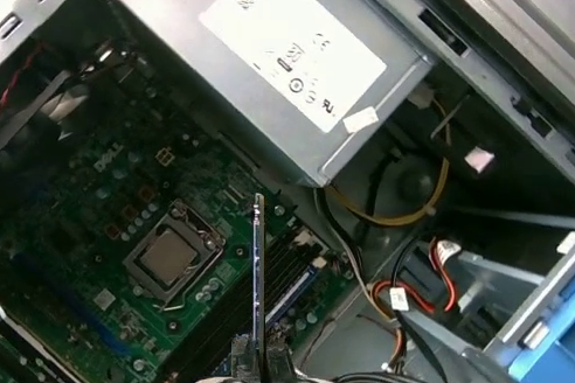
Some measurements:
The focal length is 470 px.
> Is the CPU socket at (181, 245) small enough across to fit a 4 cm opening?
no
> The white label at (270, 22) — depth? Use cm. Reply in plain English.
It's 21.1 cm away.
